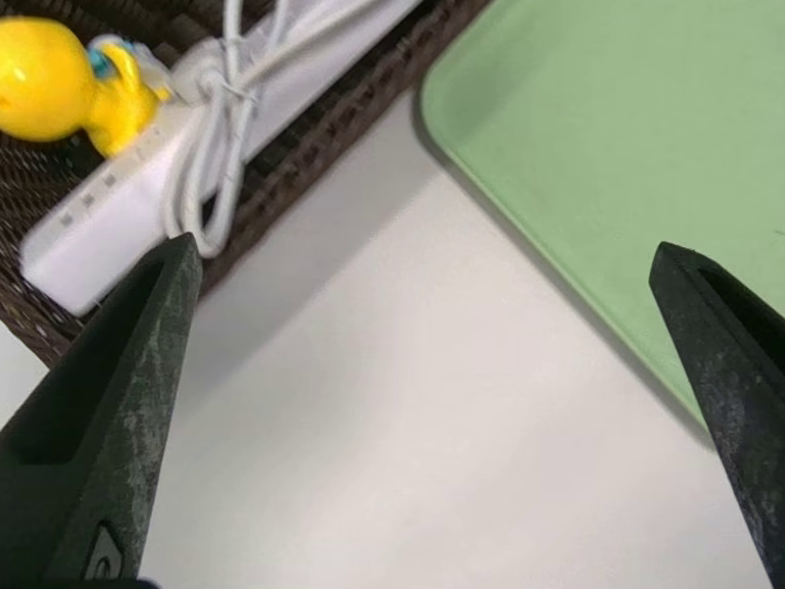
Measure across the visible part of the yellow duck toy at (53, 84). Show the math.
True size ≈ 5.4 cm
Edge pixels: (32, 140), (73, 33)
Size in pixels = √((73 - 32)² + (140 - 33)²) = 115 px
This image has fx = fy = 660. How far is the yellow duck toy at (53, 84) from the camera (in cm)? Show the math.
Distance = focal length × true size / size in pixels = 660 × 5.4 / 115 = 31.0 cm
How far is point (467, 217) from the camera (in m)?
0.354
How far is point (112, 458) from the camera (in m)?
0.080
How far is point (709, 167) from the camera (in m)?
0.317
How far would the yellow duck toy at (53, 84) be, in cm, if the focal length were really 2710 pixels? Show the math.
Distance = focal length × true size / size in pixels = 2710 × 5.4 / 115 = 127.3 cm
